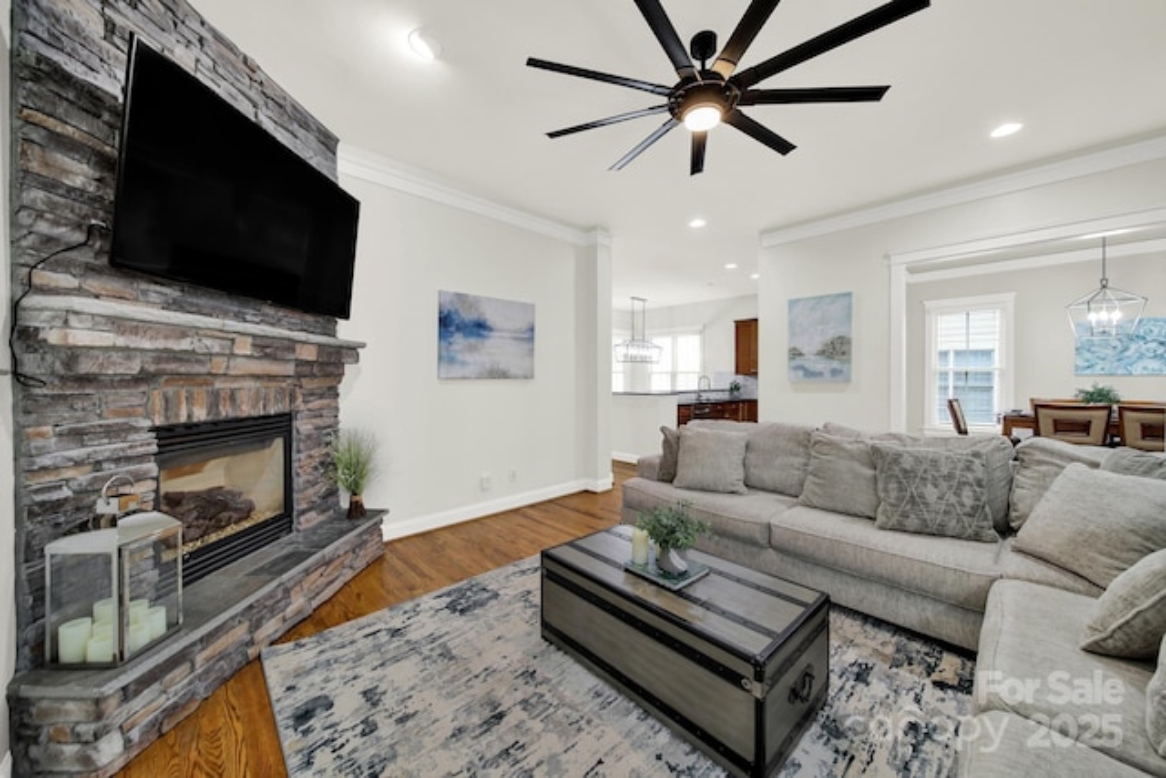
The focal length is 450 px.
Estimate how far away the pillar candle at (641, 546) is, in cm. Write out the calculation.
Endpoints: (640, 528), (640, 564)
True size ≈ 15.4 cm
Size in the image = 564 − 528 = 36 px
Distance from the camera = focal length × true size ÷ size in the image = 450 × 15.4 ÷ 36 = 192.5 cm
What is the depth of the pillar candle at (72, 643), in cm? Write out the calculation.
Endpoints: (75, 618), (75, 663)
True size ≈ 14.8 cm
Size in the image = 663 − 618 = 45 px
Distance from the camera = focal length × true size ÷ size in the image = 450 × 14.8 ÷ 45 = 148.0 cm
